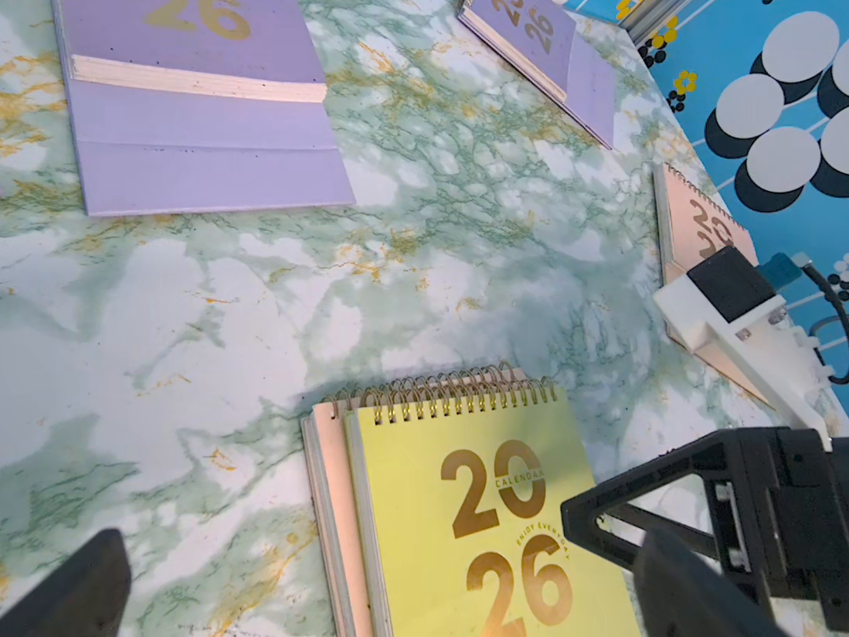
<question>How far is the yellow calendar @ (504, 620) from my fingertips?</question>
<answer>I'd put it at 0.189 m.</answer>
